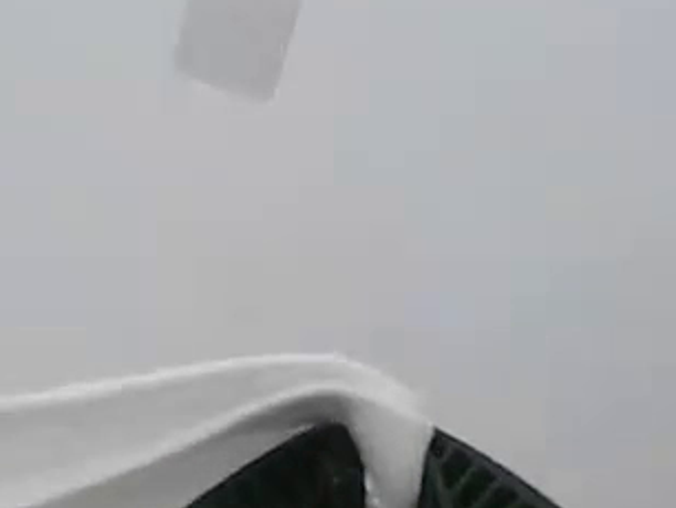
distance camera the surface at (36, 228)
In centimeters, please. Digits only.
Answer: 58.4
Depth reading at the surface at (171, 303) in centimeters? Digits only.
Answer: 60.2
distance from camera to the surface at (164, 18) in centimeters? Digits only.
Answer: 55.5
Give me the range from the camera to the surface at (102, 250). In centimeters, please. Digits only.
Answer: 59.0
How far into the scene is the surface at (440, 107), counting from the camera in centimeters? Digits only.
Answer: 57.8
need distance the surface at (171, 303) to the surface at (85, 166)
In centimeters, please. Digits only.
Answer: 9.2
depth from camera for the surface at (85, 166)
In centimeters, please. Digits only.
Answer: 57.6
What depth does the camera see the surface at (317, 89) at in centimeters? Digits only.
Answer: 57.1
